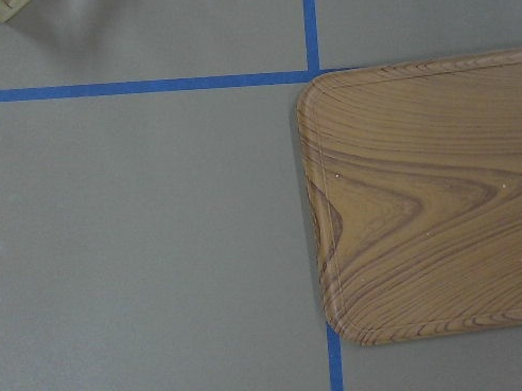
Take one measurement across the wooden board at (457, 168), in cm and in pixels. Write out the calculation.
True size ≈ 21.3 cm
Edge pixels: (443, 60), (479, 330)
Apparent size = √((479 − 443)² + (330 − 60)²) = 272 px
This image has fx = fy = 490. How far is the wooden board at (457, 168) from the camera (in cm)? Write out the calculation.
Distance from the camera = focal length × true size / apparent size = 490 × 21.3 / 272 = 38.4 cm
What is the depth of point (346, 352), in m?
0.390
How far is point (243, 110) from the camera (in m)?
0.405
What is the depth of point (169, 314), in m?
0.394
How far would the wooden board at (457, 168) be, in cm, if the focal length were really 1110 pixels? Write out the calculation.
Distance from the camera = focal length × true size / apparent size = 1110 × 21.3 / 272 = 86.9 cm
